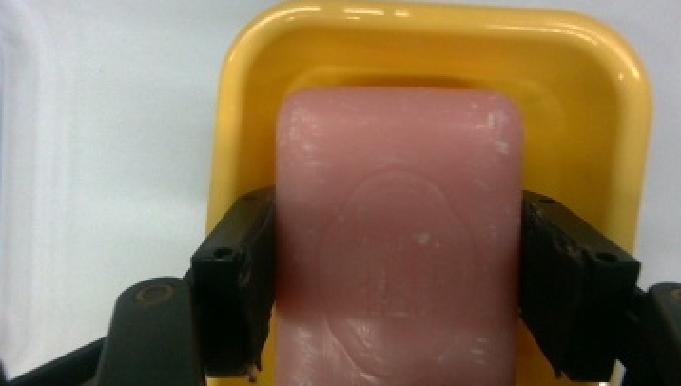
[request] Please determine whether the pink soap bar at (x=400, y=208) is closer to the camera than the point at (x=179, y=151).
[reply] yes
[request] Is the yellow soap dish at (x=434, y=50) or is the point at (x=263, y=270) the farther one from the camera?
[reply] the yellow soap dish at (x=434, y=50)
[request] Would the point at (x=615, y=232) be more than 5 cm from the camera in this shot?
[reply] yes
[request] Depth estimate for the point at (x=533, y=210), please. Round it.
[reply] about 8 cm
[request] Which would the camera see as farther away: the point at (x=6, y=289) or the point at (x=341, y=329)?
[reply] the point at (x=6, y=289)
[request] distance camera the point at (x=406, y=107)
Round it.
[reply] about 7 cm
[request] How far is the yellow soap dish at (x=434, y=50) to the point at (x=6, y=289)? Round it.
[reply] about 16 cm
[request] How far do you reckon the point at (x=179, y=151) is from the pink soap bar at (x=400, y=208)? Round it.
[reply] about 9 cm
